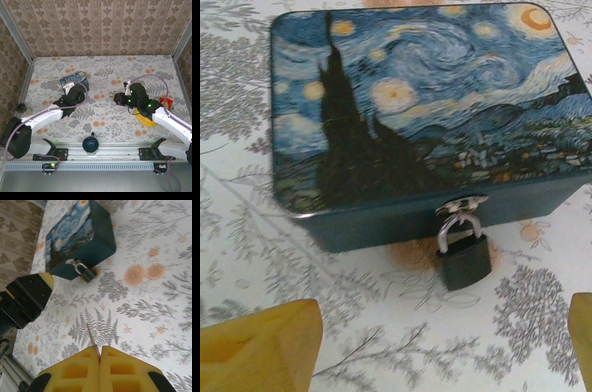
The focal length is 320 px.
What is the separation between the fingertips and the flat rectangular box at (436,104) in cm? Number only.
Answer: 11.1
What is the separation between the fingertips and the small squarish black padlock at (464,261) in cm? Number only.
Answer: 9.4
